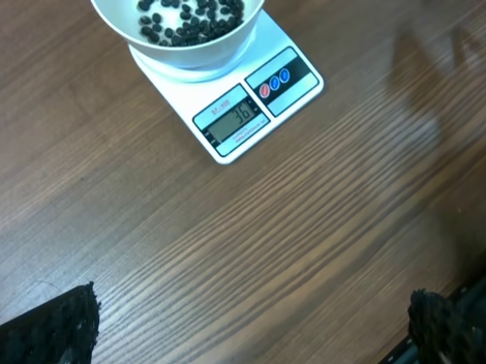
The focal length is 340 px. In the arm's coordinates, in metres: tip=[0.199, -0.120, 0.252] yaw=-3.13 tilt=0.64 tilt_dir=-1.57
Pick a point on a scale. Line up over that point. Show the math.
Scale: pixel (239, 109)
Where the gripper would land: (259, 264)
Error right in the image ≈ -0.023 m
Error up in the image ≈ 0.165 m
Image right, in the arm's axes = (cos(yaw), sin(yaw)) = (cos(-3.13), sin(-3.13)) = (-1.000, -0.012)
Image up, in the arm's axes = (-sin(yaw), cos(yaw)) = (0.012, -1.000)
Move = error right × image right + error up × image up = -0.023 × (-1.000, -0.012) + 0.165 × (0.012, -1.000) = (0.025, -0.165) m
Goal = tip + move = (0.199, -0.120) + (0.025, -0.165) = (0.224, -0.285) m
Length of the move = √(0.025² + (-0.165)²) = 0.167 m
Lined up to begin with (within 0.02 m)? 0.167 ≥ 0.02, so no
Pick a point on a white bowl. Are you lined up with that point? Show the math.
White bowl: pixel (209, 47)
Where the gripper would land: (259, 264)
Error right in the image ≈ -0.045 m
Error up in the image ≈ 0.187 m
Image right, in the arm's axes = (cos(yaw), sin(yaw)) = (cos(-3.13), sin(-3.13)) = (-1.000, -0.012)
Image up, in the arm's axes = (-sin(yaw), cos(yaw)) = (0.012, -1.000)
Move = error right × image right + error up × image up = -0.045 × (-1.000, -0.012) + 0.187 × (0.012, -1.000) = (0.047, -0.186) m
Goal = tip + move = (0.199, -0.120) + (0.047, -0.186) = (0.246, -0.306) m
Length of the move = √(0.047² + (-0.186)²) = 0.192 m
Lined up (within 0.02 m)? 0.192 ≥ 0.02, so no
